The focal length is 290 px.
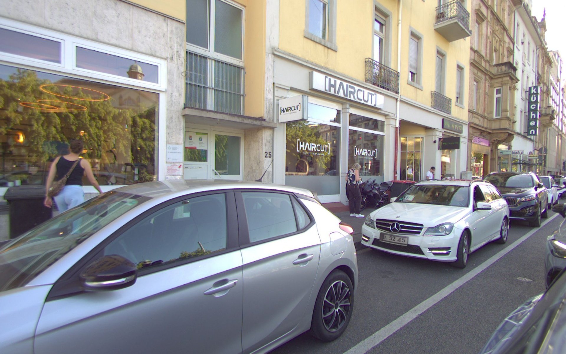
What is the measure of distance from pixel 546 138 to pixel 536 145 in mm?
7217

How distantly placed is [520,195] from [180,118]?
9796mm

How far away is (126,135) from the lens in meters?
8.65

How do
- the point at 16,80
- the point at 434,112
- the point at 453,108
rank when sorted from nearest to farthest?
the point at 16,80 < the point at 434,112 < the point at 453,108

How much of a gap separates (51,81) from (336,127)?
7952mm

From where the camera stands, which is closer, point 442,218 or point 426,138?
point 442,218

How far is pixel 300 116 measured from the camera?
738 centimetres

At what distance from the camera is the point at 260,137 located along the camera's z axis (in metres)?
7.80

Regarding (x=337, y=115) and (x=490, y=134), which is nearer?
(x=337, y=115)

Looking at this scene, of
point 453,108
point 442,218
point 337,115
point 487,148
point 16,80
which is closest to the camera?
point 442,218

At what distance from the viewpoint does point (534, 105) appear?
28.8 meters

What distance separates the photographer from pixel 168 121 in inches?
239

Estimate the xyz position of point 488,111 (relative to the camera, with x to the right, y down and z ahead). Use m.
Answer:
(14.47, -4.16, 20.27)

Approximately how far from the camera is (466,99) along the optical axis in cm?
1765

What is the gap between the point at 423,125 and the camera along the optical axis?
15.3 metres

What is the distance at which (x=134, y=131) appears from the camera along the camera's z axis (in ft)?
26.5

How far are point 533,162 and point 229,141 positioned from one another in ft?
109

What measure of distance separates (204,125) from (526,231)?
903cm

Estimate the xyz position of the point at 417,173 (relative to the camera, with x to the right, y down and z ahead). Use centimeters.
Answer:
(804, -1, 1702)

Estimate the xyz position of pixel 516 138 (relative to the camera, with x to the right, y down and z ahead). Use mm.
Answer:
(21243, -3042, 26231)

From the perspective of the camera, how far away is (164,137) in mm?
6062

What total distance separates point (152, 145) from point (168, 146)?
1001 millimetres

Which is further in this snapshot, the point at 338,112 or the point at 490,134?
the point at 490,134
